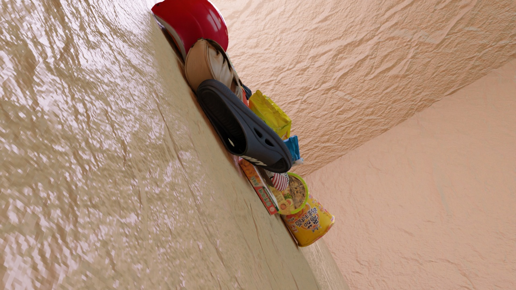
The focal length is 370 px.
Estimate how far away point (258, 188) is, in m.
0.893
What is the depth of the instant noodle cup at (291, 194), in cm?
102.9
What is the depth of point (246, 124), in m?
0.745
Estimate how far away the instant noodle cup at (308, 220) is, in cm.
108.3
